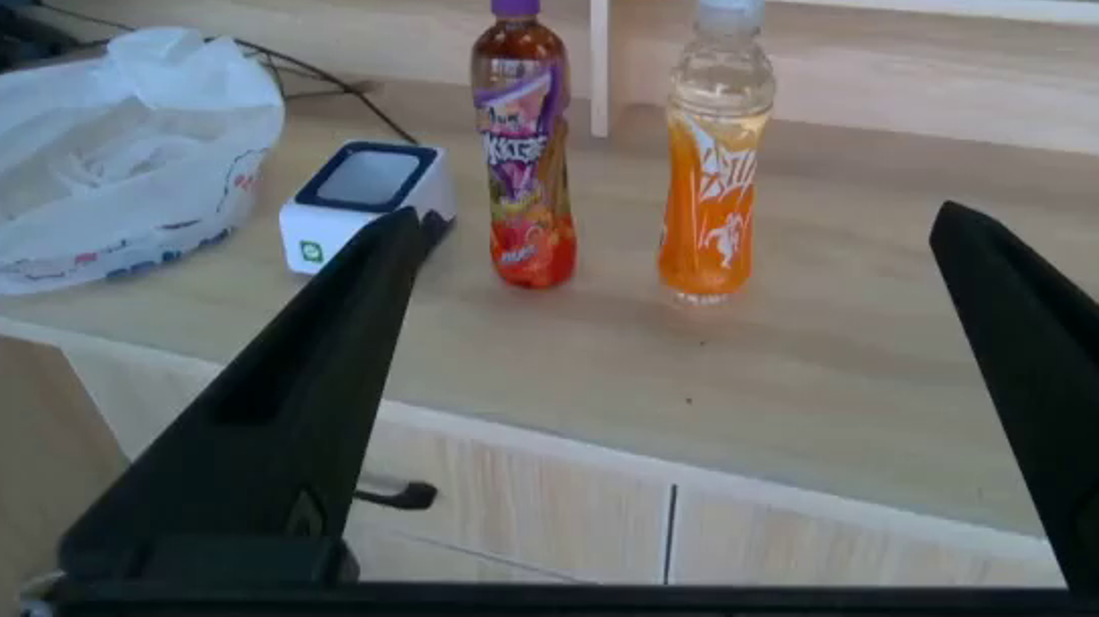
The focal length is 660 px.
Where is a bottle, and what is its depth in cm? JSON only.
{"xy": [723, 77], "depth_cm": 36.7}
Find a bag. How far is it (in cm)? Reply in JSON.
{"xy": [134, 132], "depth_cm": 65.2}
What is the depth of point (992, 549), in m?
0.35
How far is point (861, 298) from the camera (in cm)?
49.2
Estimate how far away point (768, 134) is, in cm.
71.6
